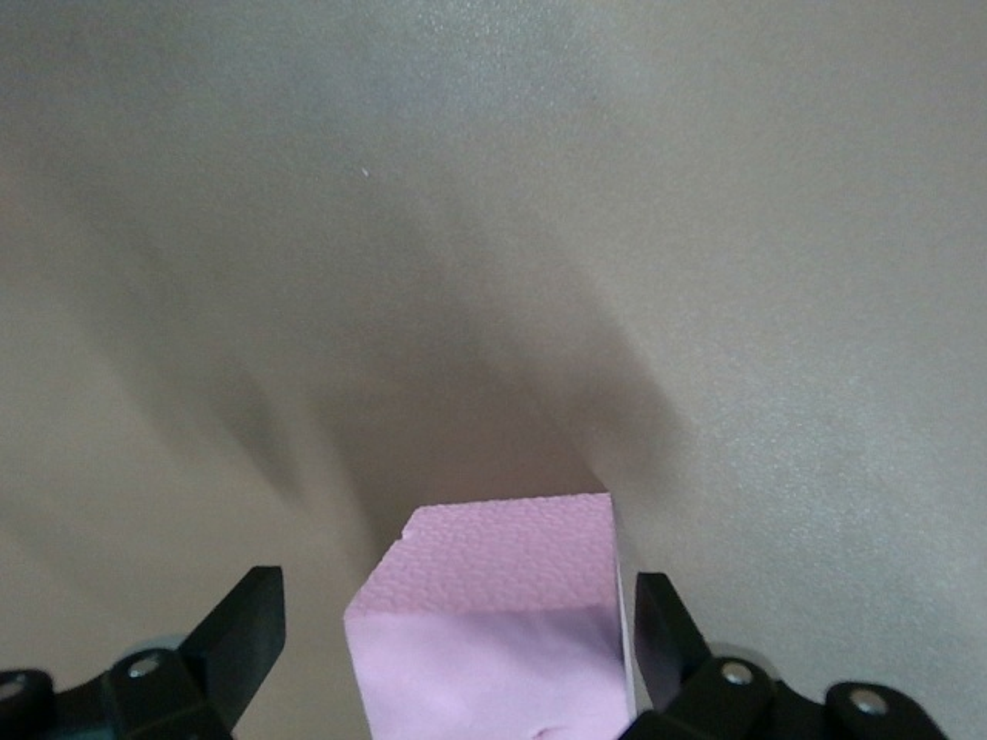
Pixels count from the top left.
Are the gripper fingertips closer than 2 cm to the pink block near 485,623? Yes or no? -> No
